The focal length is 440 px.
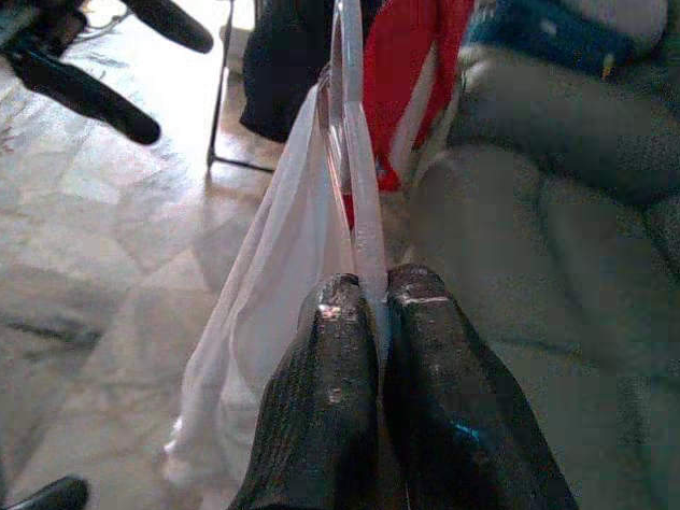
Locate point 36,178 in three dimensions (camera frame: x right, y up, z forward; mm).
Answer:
(-808, 205, 1149)

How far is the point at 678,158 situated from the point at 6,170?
1603mm

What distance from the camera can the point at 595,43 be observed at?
1049 millimetres

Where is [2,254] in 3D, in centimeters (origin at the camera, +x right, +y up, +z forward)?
(-74.2, 0.1, 95.3)

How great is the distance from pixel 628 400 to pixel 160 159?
4.258 ft

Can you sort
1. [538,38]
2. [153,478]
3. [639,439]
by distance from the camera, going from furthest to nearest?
[538,38]
[153,478]
[639,439]

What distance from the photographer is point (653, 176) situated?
88.5cm

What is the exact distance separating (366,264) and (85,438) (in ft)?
2.751

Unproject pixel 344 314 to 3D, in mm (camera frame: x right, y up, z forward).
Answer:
(1, -10, 70)

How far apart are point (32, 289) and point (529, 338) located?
95.6cm

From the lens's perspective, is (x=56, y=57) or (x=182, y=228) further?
(x=182, y=228)

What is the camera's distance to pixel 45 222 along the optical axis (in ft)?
3.426

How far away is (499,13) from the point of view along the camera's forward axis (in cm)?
105.6

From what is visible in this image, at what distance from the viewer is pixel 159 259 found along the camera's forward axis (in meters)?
1.038

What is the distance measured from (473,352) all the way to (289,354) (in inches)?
1.09

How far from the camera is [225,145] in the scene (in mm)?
1469

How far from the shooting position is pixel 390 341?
7.5cm

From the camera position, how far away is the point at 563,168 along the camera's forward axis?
2.975ft

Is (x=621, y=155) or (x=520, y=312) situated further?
(x=621, y=155)

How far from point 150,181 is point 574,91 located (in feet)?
3.616

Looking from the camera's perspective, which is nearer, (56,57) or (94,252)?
(56,57)

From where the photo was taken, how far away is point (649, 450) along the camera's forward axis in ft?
1.584

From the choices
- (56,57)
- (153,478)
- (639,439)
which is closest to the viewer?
(56,57)
